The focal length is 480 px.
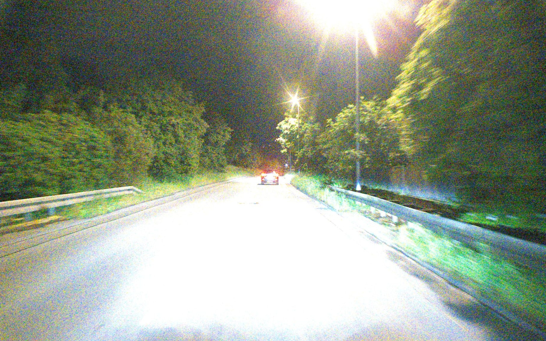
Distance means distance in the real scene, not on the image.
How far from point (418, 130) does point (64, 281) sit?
5.86 m

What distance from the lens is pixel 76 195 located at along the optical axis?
1383 centimetres

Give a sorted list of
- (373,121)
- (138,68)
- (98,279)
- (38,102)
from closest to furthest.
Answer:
(98,279) < (373,121) < (38,102) < (138,68)

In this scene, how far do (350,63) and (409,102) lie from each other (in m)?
25.8

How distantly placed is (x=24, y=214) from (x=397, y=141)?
11.9 m

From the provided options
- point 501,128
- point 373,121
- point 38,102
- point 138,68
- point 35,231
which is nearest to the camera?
point 501,128

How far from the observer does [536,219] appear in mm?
6892

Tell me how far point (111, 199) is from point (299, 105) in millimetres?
38755

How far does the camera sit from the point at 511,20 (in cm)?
555

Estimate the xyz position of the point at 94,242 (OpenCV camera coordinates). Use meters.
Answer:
(-3.59, 1.39, 9.69)

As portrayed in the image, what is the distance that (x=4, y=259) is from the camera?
7.99 m

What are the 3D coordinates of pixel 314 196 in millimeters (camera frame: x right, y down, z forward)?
(2192, 1339, 25481)

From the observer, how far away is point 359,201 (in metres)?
17.1

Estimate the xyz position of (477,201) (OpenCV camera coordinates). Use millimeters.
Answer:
(3859, 564, 8986)

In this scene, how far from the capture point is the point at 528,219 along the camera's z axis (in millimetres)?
6920

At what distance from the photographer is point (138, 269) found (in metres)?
7.24

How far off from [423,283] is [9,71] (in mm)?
18342

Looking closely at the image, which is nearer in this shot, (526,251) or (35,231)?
(526,251)

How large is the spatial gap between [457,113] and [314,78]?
1903 inches

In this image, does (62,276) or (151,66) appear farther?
(151,66)

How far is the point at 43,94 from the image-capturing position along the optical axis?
67.5 feet

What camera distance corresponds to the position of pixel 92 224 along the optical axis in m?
12.6

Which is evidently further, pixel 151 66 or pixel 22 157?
pixel 151 66
